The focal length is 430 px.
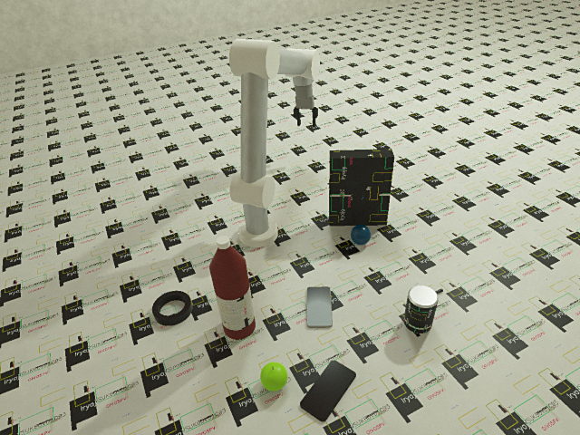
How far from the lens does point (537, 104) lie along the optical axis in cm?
217.6

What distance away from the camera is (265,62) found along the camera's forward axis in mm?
1141

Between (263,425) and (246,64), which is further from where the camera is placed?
(246,64)

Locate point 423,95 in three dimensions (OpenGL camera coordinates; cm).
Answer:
(73.6, 67.1, -234.2)

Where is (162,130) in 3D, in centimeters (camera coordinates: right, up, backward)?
(-64.6, 43.9, -215.7)

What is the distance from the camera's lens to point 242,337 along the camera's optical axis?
112.4cm

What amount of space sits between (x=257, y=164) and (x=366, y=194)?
37.6cm

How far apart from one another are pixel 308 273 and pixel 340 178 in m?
0.319

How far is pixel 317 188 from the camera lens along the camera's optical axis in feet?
5.498

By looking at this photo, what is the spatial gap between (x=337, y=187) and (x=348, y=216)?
0.126 meters

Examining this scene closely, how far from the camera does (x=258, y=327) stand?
1154 millimetres

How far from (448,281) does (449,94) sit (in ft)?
4.733

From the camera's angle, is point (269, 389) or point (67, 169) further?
point (67, 169)

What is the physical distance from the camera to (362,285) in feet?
4.127

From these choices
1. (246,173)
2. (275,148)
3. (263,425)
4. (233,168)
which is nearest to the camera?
(263,425)

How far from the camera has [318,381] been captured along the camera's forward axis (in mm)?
1011

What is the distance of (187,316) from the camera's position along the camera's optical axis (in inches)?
46.84

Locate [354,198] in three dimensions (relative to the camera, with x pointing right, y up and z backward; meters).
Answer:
(0.214, 0.064, -1.406)

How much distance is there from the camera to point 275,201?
1617 millimetres

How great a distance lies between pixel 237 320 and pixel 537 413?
712 millimetres

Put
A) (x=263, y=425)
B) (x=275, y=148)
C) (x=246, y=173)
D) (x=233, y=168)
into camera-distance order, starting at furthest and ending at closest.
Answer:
1. (x=275, y=148)
2. (x=233, y=168)
3. (x=246, y=173)
4. (x=263, y=425)

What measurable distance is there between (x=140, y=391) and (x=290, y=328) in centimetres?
39.8

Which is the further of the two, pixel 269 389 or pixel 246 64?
pixel 246 64
